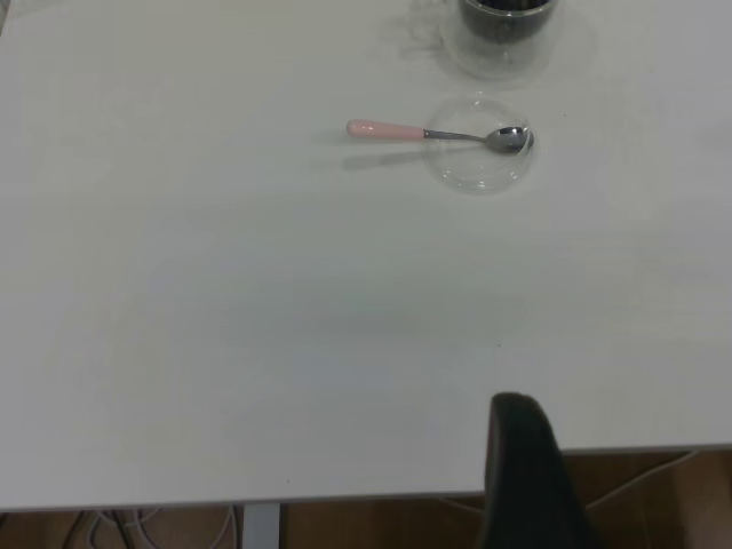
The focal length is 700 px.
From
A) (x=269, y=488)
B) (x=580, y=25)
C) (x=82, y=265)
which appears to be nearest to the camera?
(x=269, y=488)

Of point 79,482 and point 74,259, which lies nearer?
point 79,482

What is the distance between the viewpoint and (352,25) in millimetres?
612

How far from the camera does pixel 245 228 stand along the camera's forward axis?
53.2 centimetres

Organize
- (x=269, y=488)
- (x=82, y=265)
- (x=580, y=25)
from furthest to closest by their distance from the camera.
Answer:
(x=580, y=25), (x=82, y=265), (x=269, y=488)

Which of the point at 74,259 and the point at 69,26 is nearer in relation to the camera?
the point at 74,259

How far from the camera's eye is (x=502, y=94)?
577 mm

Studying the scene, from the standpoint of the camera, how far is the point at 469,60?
591 mm

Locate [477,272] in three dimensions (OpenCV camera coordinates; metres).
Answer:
(0.076, -0.007, 0.512)

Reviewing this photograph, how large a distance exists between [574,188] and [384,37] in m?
0.211

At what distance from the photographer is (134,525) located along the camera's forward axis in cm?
123.5

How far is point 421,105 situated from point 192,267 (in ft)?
0.740

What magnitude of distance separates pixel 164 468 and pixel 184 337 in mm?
90

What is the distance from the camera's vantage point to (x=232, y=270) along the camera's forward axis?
0.517m

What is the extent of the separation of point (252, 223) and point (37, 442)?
0.209 meters

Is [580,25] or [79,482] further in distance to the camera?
[580,25]

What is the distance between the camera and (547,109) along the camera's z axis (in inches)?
22.42

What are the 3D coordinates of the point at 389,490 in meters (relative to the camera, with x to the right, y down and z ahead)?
(0.010, 0.133, 0.450)

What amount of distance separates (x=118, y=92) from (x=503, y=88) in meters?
0.319

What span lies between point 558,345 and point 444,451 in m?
0.109

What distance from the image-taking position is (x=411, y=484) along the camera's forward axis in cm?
45.1

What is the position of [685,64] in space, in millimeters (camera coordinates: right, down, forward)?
(257, -180, 584)

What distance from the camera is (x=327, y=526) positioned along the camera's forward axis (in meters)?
1.230
